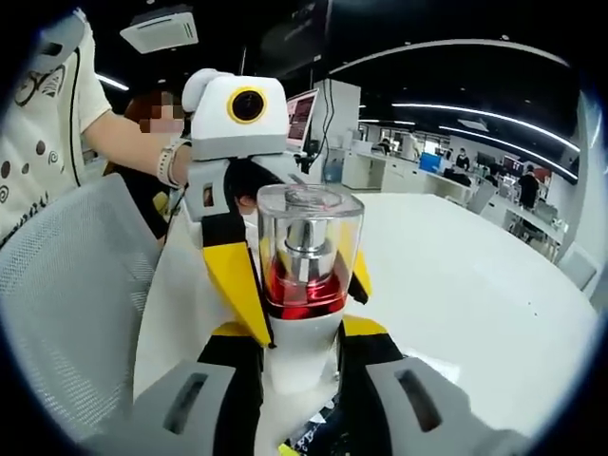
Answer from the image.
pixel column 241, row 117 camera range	12 cm.
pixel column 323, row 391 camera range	13 cm.
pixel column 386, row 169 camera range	275 cm.
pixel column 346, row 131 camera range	387 cm.
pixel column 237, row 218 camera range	10 cm.
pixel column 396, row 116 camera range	458 cm.
